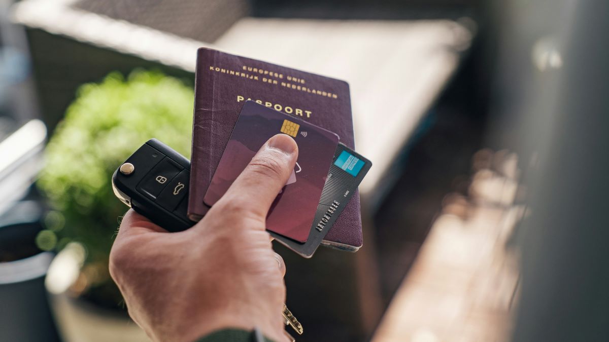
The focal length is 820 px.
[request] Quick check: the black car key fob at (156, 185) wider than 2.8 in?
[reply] no
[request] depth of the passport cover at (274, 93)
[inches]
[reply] Approximately 19.0 in.
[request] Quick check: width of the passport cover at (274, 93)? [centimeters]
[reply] roughly 10.4 cm
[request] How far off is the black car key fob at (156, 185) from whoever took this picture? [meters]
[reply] Estimated at 0.466 m.
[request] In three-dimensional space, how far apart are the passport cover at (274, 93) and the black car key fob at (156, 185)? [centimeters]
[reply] My estimate is 8.7 cm.
